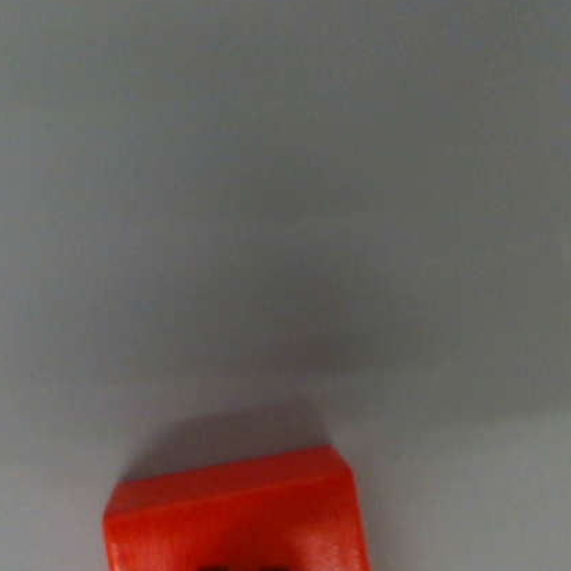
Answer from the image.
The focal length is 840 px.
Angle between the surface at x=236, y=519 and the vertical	87°
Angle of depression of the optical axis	82°
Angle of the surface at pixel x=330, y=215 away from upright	90°
